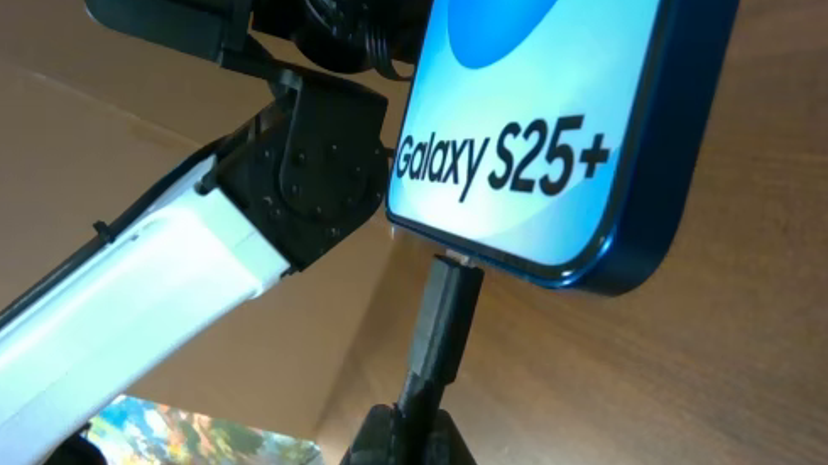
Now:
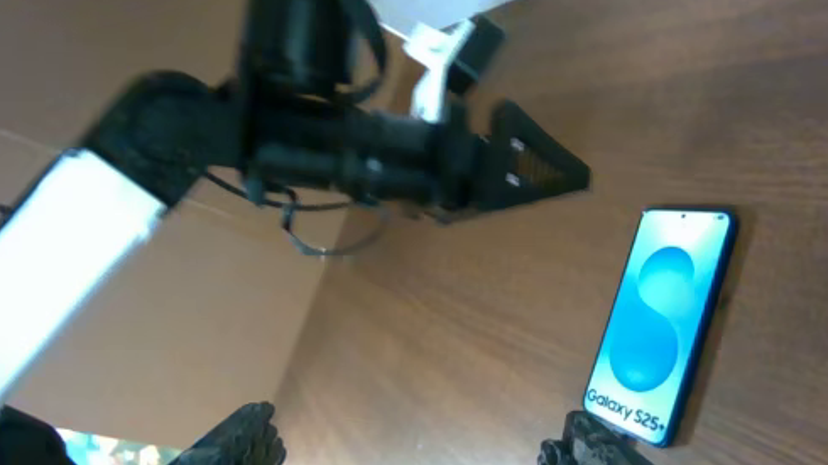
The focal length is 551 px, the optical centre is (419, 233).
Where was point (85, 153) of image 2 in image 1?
moved
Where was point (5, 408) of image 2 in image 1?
moved
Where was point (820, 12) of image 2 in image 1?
out of view
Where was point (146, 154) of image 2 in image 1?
moved
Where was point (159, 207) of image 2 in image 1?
moved
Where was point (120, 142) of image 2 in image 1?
moved
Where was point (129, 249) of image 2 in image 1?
moved
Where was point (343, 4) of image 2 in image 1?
moved
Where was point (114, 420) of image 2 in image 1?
[176, 392]
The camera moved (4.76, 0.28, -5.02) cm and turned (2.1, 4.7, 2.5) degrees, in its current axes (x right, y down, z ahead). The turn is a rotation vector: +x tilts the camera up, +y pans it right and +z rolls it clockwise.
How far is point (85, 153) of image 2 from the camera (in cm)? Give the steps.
Match in image 1: it moved, so can't triangulate
Depth ≈ 28.3 cm
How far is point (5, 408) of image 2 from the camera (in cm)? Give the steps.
Match in image 1: it moved, so can't triangulate
Depth ≈ 35.7 cm
